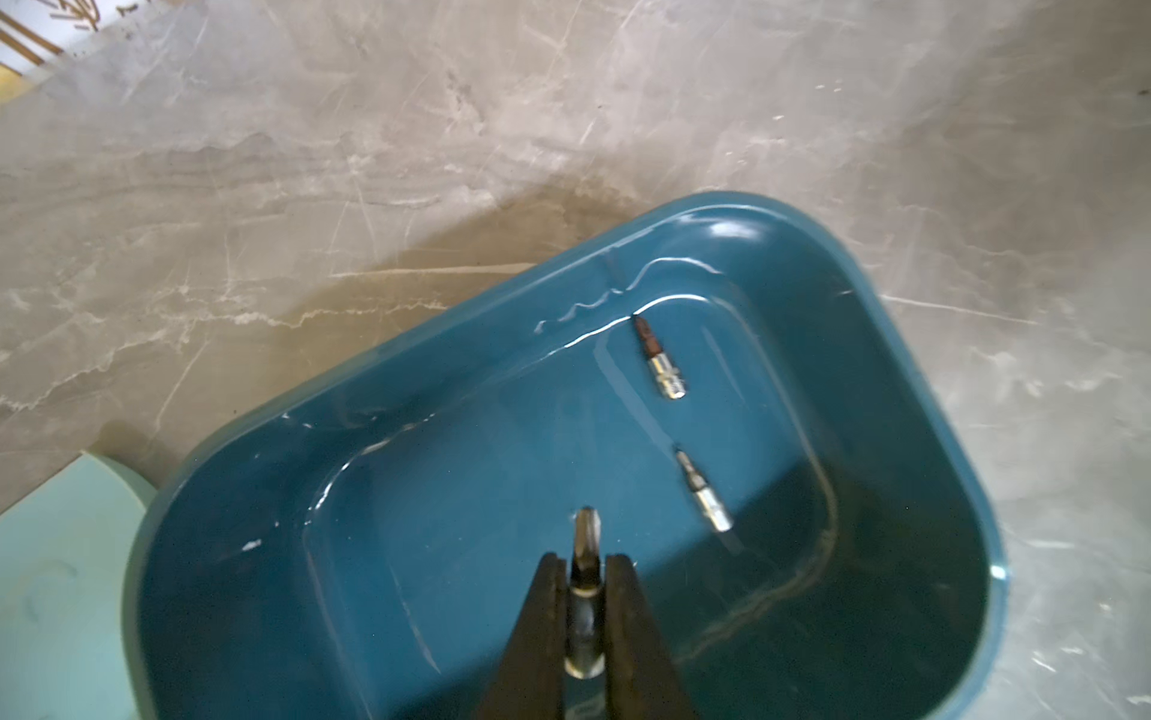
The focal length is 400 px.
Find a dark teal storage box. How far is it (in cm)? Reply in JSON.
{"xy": [871, 299], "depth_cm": 13.0}
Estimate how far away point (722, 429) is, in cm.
18.6
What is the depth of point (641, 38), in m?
0.218
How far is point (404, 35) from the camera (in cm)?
21.7
